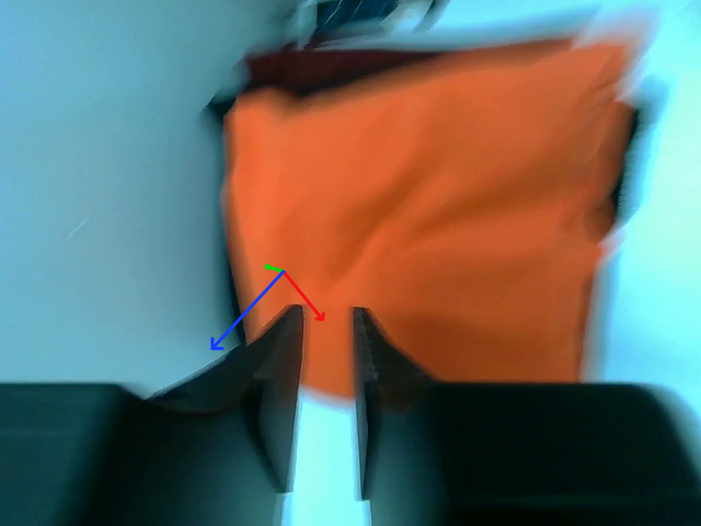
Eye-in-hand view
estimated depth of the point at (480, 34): 0.275 m
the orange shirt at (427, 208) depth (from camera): 0.227 m
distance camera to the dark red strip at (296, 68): 0.310 m
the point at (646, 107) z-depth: 0.234 m
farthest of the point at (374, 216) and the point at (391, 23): the point at (391, 23)
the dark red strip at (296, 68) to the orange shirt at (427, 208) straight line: 0.160 m
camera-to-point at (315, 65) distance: 0.304 m
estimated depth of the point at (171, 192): 0.334 m
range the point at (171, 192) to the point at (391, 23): 0.206 m
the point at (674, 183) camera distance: 0.232 m
